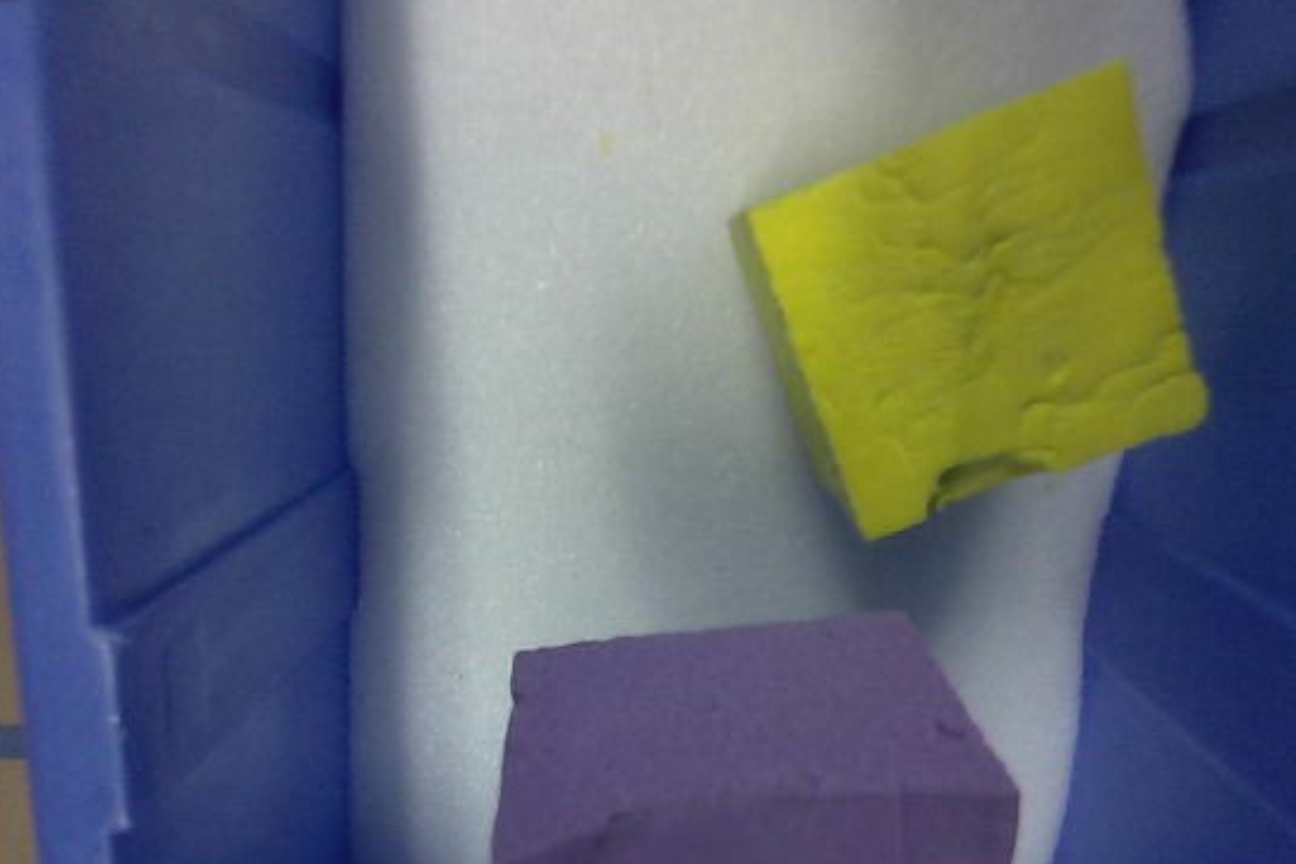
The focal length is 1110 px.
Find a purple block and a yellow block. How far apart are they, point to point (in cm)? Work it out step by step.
Purple block: at (758, 822), depth ≈ 11.5 cm
Yellow block: at (971, 312), depth ≈ 17.7 cm
Difference across the image ≈ 7.7 cm
Depth difference = 17.7 - 11.5 = 6.2 cm
Total distance = √(difference across the image² + depth difference²) = √(7.7² + 6.2²) = 9.9 cm
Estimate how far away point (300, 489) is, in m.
0.22
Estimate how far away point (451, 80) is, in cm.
21.9
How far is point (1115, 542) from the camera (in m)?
0.24
